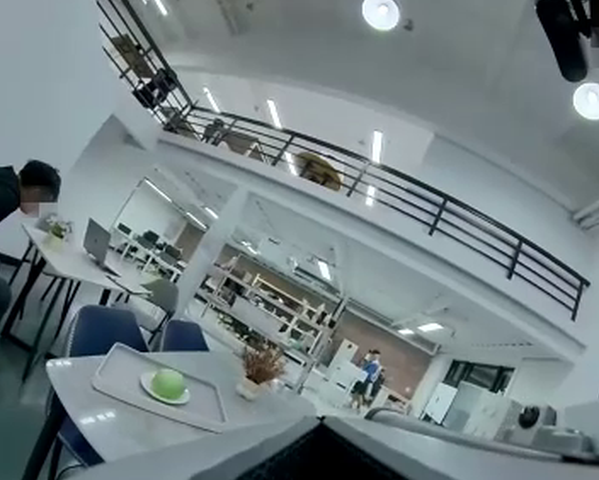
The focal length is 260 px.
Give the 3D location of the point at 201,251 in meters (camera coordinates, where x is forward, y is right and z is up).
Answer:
(3.402, -1.320, -0.123)

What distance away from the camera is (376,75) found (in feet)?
12.838

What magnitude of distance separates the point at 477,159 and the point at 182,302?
4901mm

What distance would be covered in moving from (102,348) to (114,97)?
294.2 centimetres

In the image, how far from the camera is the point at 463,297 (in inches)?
104.98

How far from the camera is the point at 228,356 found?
49.92 inches

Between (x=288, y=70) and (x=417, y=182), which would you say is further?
(x=288, y=70)

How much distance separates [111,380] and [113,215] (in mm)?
5919

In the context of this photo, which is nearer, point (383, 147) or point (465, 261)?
point (465, 261)

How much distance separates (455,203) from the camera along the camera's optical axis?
3237 mm

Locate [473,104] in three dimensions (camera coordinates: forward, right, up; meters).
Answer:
(3.350, 2.566, 2.168)

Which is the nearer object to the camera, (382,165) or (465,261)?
(465,261)

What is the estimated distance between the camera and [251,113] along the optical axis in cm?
685.4

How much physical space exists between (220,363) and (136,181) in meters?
5.746

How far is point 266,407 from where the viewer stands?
2.803 feet

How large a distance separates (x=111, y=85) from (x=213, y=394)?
320.4 centimetres

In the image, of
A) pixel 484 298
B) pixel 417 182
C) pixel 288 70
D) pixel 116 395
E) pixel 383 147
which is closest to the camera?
pixel 116 395

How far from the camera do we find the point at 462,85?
3299 mm

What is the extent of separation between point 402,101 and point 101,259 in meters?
4.494

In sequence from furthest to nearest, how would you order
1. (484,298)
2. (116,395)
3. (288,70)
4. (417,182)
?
(288,70), (417,182), (484,298), (116,395)

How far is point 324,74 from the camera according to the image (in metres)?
4.316

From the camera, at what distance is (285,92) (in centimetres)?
566.8

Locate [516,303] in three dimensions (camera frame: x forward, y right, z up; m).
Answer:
(2.457, 2.621, -0.662)
